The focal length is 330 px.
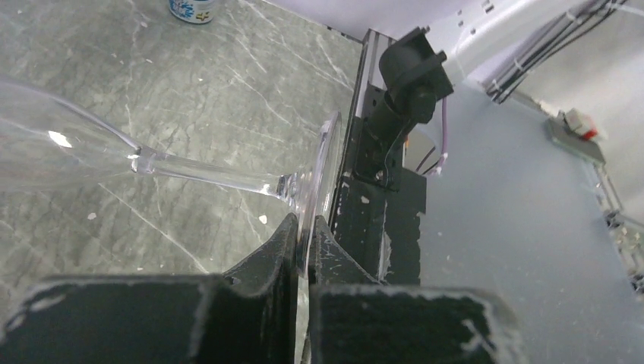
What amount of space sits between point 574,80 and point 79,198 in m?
0.995

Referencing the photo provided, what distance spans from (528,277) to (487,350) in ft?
1.658

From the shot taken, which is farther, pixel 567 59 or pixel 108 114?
pixel 567 59

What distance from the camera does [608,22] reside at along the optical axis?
67.5cm

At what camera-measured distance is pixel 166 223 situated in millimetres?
318

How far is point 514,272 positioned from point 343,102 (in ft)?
1.120

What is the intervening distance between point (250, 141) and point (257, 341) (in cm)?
37.0

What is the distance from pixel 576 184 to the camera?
61.7 centimetres

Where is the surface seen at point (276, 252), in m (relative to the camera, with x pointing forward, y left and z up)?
(0.099, 0.013, -0.020)

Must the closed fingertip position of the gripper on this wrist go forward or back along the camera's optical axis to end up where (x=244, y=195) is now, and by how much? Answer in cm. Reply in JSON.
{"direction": "forward", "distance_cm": 21.5}

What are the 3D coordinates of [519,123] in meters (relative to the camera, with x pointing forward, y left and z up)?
(0.669, -0.409, 0.124)

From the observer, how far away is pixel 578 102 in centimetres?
80.0

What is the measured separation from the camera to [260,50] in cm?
50.9

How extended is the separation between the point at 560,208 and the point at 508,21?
38.1cm

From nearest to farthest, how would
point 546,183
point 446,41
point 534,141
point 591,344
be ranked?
point 446,41
point 591,344
point 546,183
point 534,141

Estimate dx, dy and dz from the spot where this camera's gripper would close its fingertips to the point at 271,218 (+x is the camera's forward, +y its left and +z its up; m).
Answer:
(0.211, 0.048, -0.020)

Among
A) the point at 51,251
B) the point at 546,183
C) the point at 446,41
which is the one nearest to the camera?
the point at 51,251

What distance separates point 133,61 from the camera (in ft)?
1.350

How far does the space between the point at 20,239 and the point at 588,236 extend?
749mm

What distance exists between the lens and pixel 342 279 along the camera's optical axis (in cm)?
8.0

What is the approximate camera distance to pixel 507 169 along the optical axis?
564mm

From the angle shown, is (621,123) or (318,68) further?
(621,123)

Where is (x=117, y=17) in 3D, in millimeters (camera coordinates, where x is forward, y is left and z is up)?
(443, 278, 228)

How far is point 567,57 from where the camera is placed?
0.742 m

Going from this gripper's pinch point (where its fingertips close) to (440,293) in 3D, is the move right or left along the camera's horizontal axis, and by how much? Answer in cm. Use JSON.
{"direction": "right", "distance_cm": 1.8}

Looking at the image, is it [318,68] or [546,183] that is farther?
[546,183]

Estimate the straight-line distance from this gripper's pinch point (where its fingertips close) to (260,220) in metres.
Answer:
0.214
